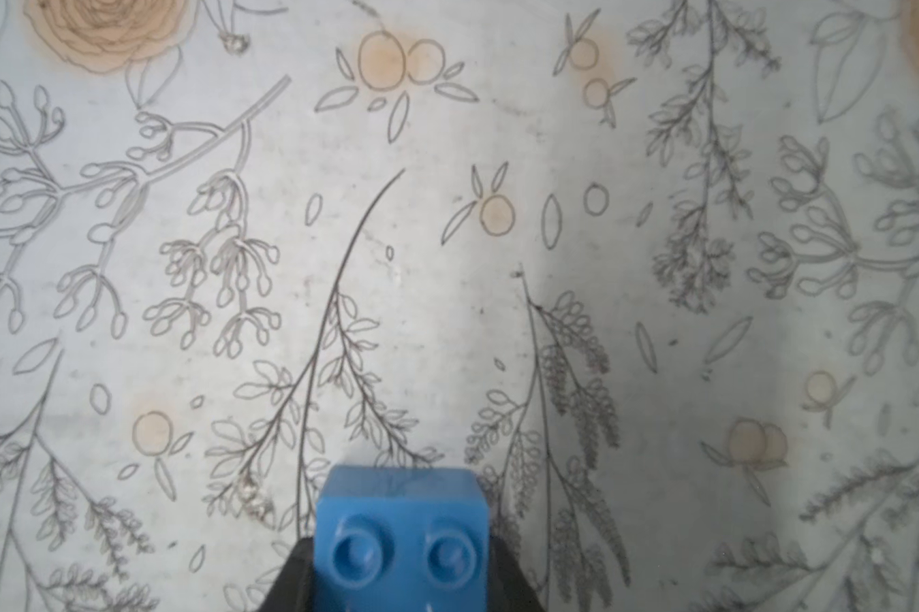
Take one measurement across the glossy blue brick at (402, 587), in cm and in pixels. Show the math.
Actual size ≈ 3.0 cm
Endpoints: (315, 587), (486, 588)
Size in the image = √((486 - 315)² + (588 - 587)²) = 171 px
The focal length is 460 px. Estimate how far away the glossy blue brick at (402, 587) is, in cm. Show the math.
Depth = focal length × actual size / size in the image = 460 × 3.0 / 171 = 8.1 cm
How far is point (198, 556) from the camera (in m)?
0.102
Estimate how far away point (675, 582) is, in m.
0.102
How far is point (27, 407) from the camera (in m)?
0.103
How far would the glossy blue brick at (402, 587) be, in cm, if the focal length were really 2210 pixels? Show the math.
Depth = focal length × actual size / size in the image = 2210 × 3.0 / 171 = 38.8 cm
